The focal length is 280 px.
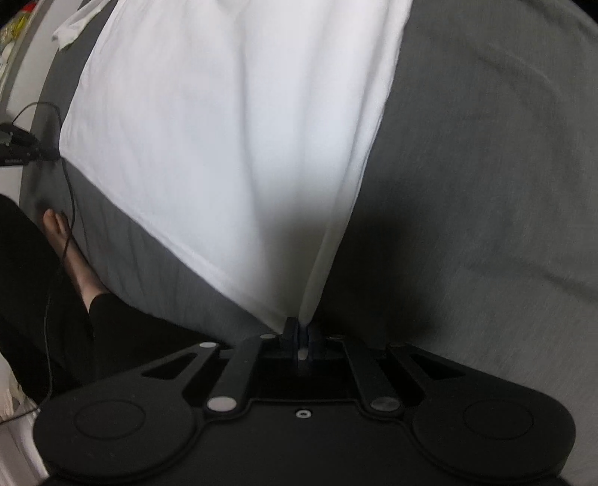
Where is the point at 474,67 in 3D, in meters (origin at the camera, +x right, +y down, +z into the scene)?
(0.089, -0.101, 0.101)

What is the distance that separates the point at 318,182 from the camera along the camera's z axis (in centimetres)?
13.6

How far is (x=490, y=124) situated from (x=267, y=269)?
0.480 ft

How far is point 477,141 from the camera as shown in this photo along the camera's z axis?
0.111 metres

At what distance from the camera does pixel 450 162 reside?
119 millimetres

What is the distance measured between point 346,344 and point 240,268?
88mm

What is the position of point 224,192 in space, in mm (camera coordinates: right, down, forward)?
(-50, -41, 165)

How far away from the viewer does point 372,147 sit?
0.131m

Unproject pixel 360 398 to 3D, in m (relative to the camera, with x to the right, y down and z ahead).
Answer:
(0.013, 0.033, 0.061)

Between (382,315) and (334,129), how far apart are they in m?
0.101

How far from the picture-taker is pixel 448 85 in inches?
4.31

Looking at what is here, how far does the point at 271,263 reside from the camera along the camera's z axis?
158 millimetres

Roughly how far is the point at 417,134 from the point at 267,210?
90 mm

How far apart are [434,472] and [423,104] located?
5.78 inches

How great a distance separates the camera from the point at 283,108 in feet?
0.417

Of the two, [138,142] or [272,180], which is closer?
[272,180]

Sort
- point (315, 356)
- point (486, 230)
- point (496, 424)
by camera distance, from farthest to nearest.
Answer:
point (486, 230) → point (315, 356) → point (496, 424)

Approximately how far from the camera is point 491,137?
4.25 inches

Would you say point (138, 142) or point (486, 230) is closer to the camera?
point (486, 230)

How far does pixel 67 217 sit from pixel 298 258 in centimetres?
41.8

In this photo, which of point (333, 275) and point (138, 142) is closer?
point (333, 275)

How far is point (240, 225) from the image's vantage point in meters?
0.163

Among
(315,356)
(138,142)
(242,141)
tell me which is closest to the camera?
(315,356)
